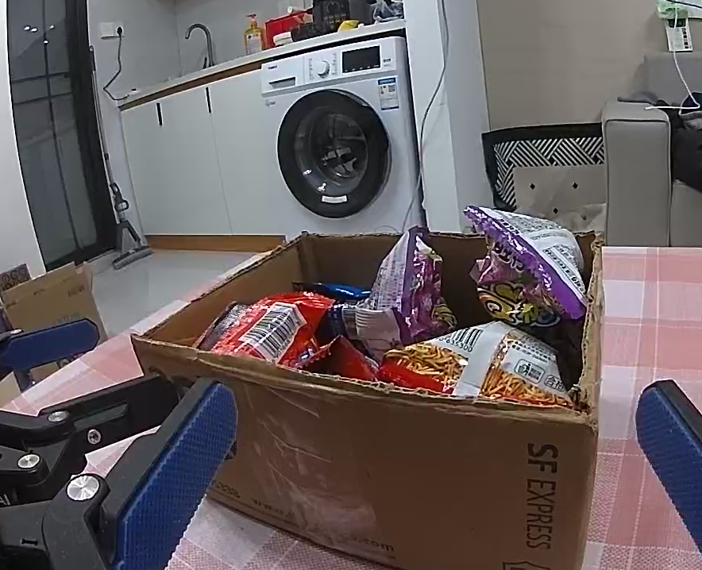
[INFO] closer to viewer the spot at pixel (211, 9) vs the spot at pixel (546, 96): spot at pixel (546, 96)
[INFO] closer to viewer the spot at pixel (341, 387) vs the spot at pixel (289, 149): spot at pixel (341, 387)
[INFO] estimated depth of the spot at pixel (48, 80) (m): 2.33
[INFO] the spot at pixel (48, 80) to the spot at pixel (341, 387) dist (m): 3.09
[INFO] lens-to-spot at pixel (247, 197) distance (m): 2.69
[INFO] distance from camera to the spot at pixel (240, 76) (m): 2.44
